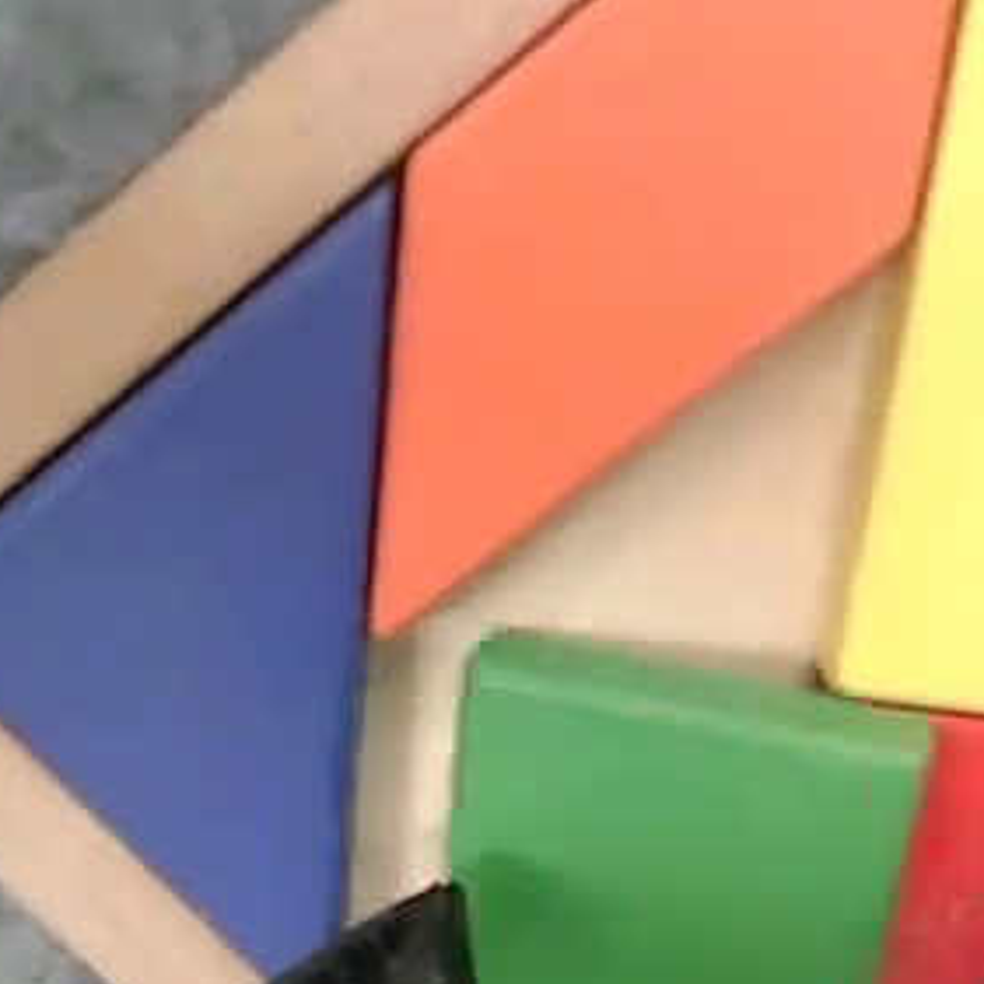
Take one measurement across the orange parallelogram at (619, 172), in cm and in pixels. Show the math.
Actual size: about 2.5 cm
Edges: (522, 57), (763, 344)
Apparent size = sqrt((763 - 522)^2 + (344 - 57)^2) = 375 px
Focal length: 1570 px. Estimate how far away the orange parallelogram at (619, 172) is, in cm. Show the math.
Depth = focal length * actual size / apparent size = 1570 * 2.5 / 375 = 10.5 cm
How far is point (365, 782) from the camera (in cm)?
13.3
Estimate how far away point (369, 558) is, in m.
0.12
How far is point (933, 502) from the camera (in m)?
0.12
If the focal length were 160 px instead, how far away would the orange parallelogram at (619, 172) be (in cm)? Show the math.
Depth = focal length * actual size / apparent size = 160 * 2.5 / 375 = 1.1 cm
